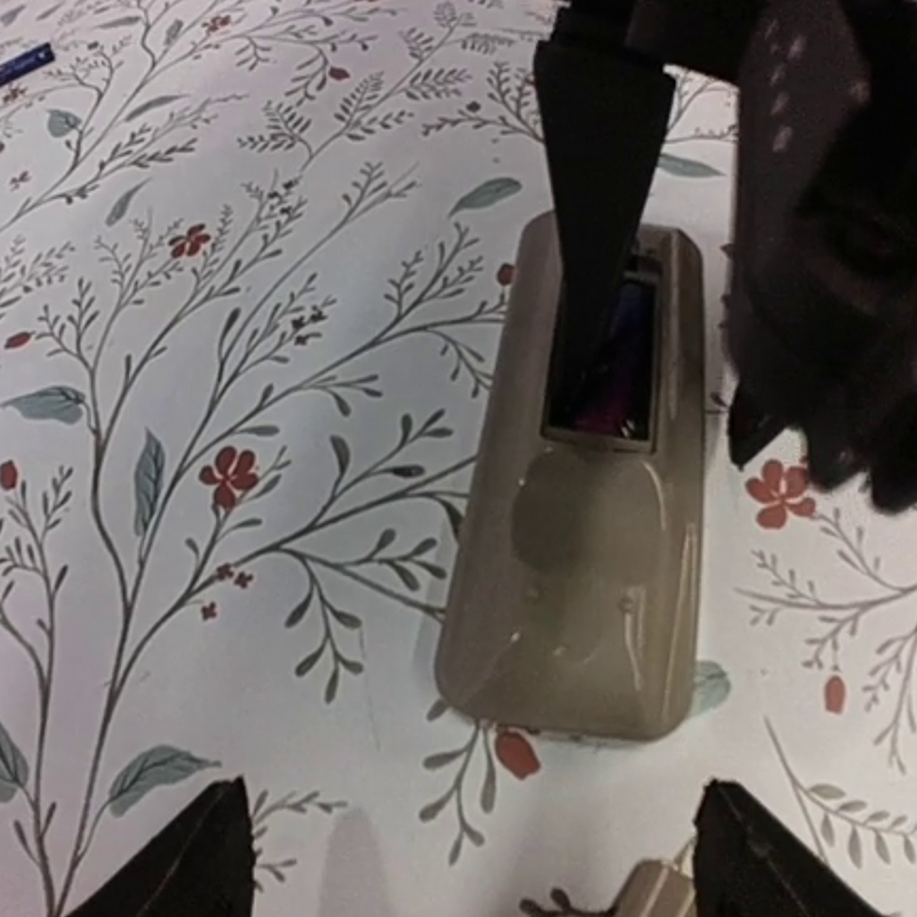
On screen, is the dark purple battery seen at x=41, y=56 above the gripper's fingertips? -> Yes.
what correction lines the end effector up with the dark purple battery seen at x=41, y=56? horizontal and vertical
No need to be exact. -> 0.22 metres left and 0.15 metres up, roughly.
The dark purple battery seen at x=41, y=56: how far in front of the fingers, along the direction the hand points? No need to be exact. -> Estimated 0.28 metres.
